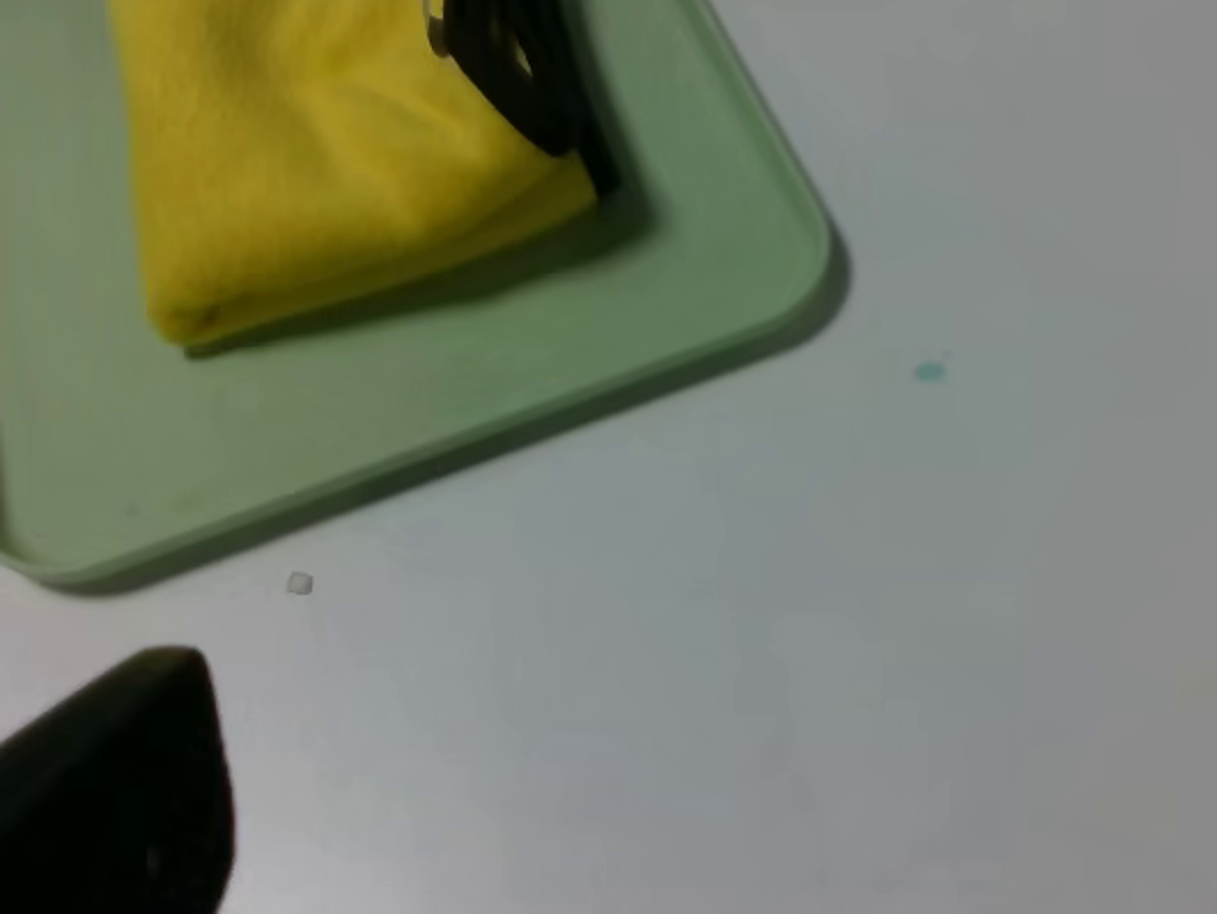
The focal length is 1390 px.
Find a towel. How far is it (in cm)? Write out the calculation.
Location: (320, 118)
Edges: (129, 142), (561, 9)
Size in pixels = sqrt((561 - 129)^2 + (142 - 9)^2) = 452 px
Real size: about 14.4 cm
Depth = focal length * real size / size in pixels = 1390 * 14.4 / 452 = 44.3 cm
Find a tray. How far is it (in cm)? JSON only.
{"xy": [687, 177], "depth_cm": 47.0}
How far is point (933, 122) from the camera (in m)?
0.475
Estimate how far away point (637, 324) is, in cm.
44.0
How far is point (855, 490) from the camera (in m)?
0.405
